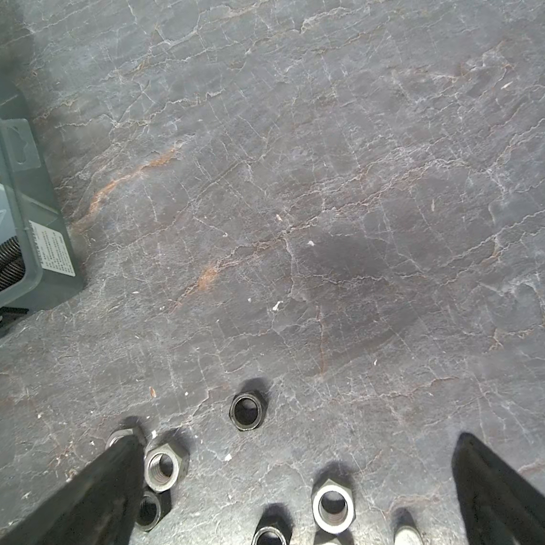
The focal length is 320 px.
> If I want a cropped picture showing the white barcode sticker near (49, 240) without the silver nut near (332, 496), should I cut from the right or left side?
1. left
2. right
2
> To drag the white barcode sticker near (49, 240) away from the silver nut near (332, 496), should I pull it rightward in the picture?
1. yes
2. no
2
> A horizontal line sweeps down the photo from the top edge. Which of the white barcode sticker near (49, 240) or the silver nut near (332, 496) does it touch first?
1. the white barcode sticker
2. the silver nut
1
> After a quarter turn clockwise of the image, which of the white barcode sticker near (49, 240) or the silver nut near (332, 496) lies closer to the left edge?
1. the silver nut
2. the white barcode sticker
1
